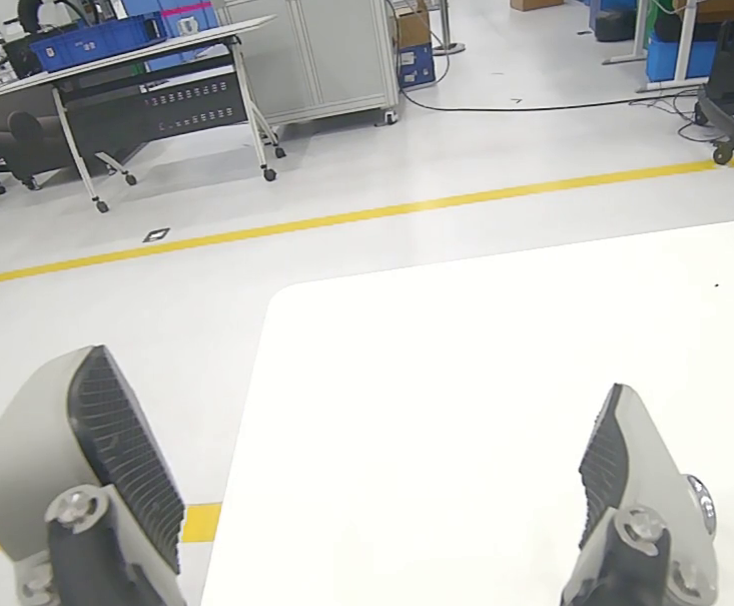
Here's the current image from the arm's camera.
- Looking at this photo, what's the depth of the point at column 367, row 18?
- 288.0cm
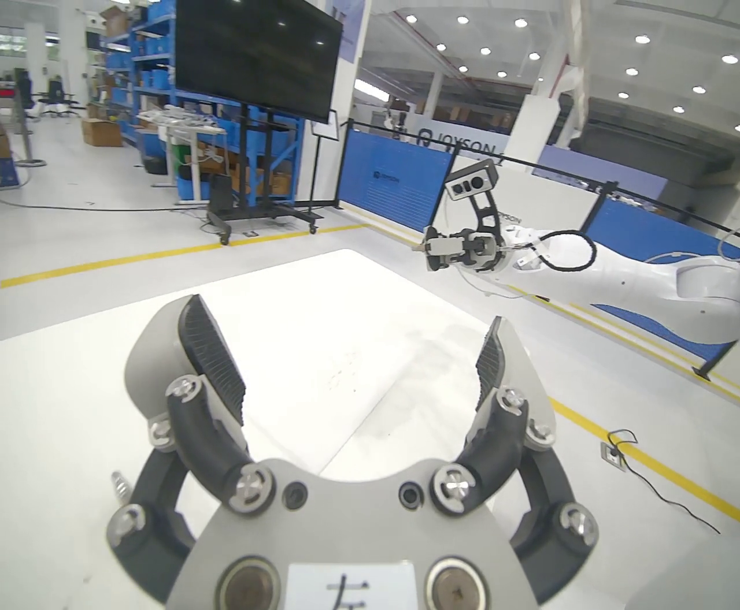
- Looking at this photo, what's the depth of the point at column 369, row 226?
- 364.1cm
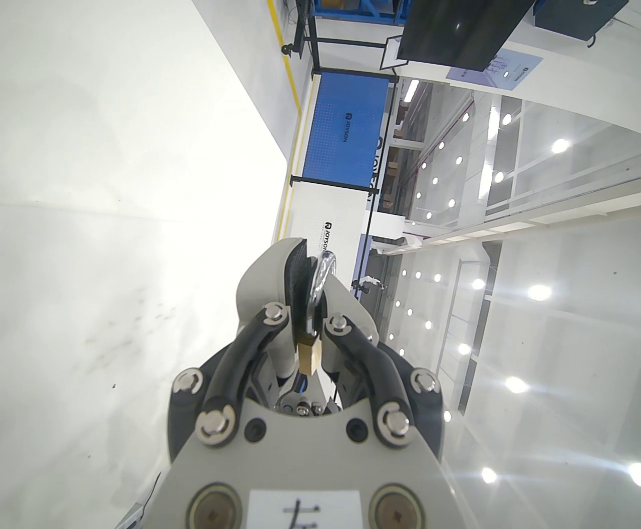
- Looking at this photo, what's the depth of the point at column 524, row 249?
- 431.0cm
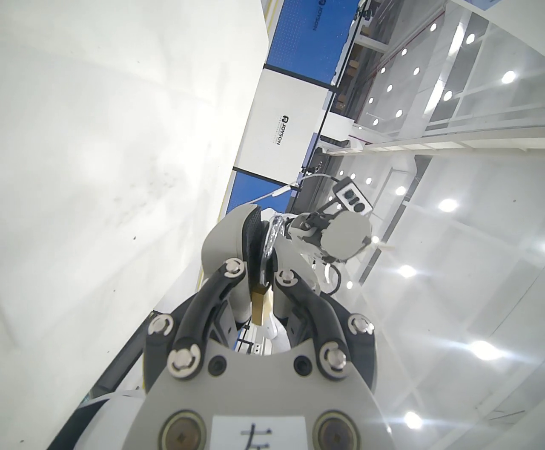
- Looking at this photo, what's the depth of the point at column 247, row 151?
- 319.9cm
